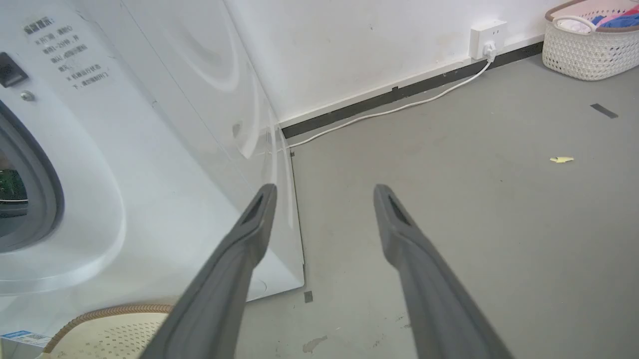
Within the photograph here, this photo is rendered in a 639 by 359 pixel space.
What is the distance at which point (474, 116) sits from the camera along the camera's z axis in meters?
0.677

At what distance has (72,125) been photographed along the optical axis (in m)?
0.207

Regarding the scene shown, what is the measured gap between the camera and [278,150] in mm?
630

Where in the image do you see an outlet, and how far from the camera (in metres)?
(486, 34), 0.698 metres

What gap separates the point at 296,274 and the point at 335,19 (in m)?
0.634

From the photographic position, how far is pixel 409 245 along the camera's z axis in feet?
0.263

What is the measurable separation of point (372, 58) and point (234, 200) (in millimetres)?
634

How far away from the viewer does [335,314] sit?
1.447 ft

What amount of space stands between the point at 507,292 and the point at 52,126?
2.025ft

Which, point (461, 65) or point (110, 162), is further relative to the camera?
point (461, 65)

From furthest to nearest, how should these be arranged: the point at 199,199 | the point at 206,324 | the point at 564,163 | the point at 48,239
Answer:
1. the point at 564,163
2. the point at 48,239
3. the point at 199,199
4. the point at 206,324

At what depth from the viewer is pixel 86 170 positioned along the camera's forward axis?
9.46 inches

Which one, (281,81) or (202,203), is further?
(281,81)

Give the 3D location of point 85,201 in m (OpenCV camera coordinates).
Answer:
(-0.263, 0.028, 0.269)

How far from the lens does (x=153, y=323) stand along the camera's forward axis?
0.405 meters

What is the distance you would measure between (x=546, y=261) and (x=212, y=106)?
57.4 cm

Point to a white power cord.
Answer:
(399, 107)

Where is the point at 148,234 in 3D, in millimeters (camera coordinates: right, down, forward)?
(-202, 68, 289)

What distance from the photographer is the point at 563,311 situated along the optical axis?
34.6cm
